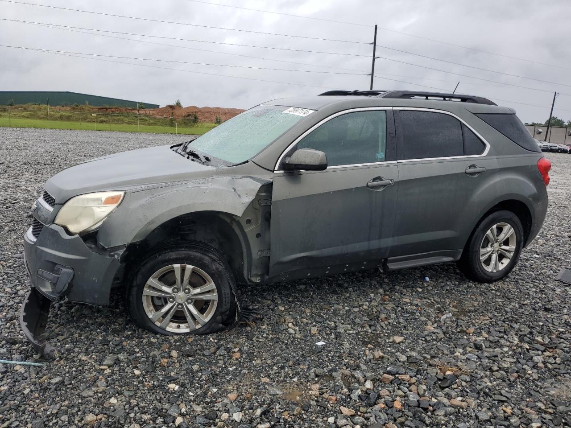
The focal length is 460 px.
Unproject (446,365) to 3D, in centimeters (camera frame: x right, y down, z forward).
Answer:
(117, 110, 332)

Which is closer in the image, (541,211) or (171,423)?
(171,423)

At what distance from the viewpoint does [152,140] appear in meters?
25.1

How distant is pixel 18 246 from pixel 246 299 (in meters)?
3.04

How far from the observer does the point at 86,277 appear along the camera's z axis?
10.3 ft

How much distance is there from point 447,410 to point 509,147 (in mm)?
2945

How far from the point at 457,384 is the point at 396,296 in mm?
1456

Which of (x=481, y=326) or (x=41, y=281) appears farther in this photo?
(x=481, y=326)

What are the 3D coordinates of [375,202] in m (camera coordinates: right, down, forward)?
(0.77, -0.10, 3.92)

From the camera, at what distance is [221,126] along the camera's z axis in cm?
474

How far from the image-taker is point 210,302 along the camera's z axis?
3.50m

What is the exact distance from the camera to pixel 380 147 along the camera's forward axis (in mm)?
4043

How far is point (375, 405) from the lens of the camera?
2.84 meters

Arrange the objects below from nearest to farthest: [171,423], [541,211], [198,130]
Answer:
1. [171,423]
2. [541,211]
3. [198,130]

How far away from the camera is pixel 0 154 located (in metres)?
13.8

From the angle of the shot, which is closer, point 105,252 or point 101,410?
point 101,410

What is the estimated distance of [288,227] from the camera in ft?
11.8

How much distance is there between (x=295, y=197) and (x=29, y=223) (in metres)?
4.66

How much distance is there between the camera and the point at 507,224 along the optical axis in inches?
186

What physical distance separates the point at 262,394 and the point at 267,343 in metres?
0.63

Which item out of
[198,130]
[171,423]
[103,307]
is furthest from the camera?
[198,130]

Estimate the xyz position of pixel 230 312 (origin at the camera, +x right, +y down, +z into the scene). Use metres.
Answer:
(-0.43, 0.77, 3.56)

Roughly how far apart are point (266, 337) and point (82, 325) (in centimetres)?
145
